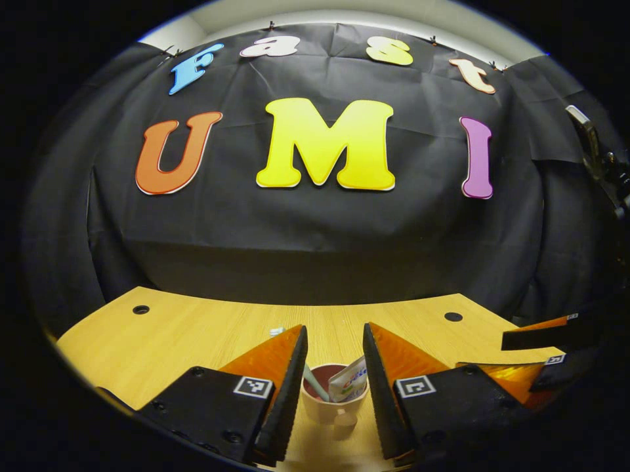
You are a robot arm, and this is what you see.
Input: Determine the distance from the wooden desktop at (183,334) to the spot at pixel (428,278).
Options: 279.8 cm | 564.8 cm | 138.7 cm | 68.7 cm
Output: 68.7 cm
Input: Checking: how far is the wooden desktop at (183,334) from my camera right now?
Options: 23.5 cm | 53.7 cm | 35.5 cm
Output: 35.5 cm
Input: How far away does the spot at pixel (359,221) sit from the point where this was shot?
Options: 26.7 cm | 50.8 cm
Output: 50.8 cm
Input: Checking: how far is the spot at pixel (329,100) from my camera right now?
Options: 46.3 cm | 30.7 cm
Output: 46.3 cm
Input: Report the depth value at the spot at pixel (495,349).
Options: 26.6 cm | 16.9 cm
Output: 26.6 cm
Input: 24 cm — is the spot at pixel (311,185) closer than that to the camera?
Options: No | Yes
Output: No
